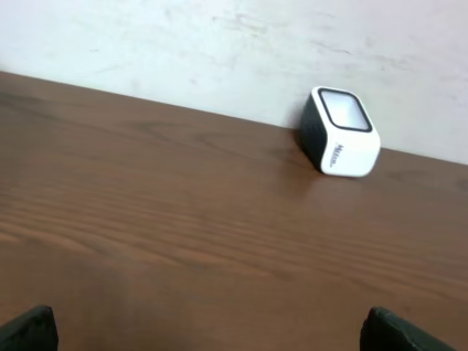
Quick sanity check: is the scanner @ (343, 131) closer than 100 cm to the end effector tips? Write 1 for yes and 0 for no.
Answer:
1
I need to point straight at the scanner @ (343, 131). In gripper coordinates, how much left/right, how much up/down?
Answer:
right by 18.2 cm / down by 5.7 cm
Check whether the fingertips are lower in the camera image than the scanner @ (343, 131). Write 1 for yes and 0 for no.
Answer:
1
